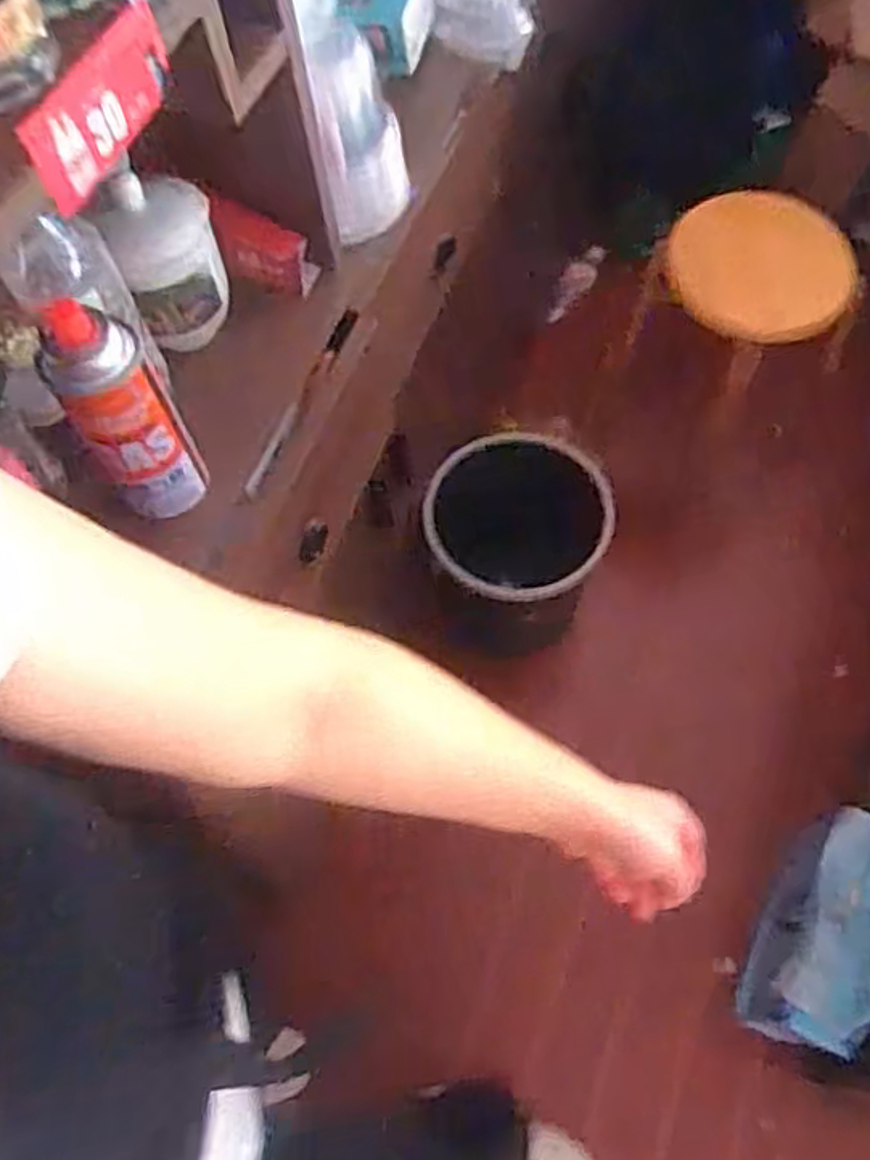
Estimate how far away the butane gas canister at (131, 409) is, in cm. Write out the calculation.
Edge pixels: (56, 298), (179, 517)
True span ≈ 17.8 cm
Span in pixels = √((179 − 56)² + (517 − 298)²) = 251 px
Focal length ≈ 920 px
Depth = focal length × true span ÷ span in pixels = 920 × 17.8 ÷ 251 = 65.2 cm
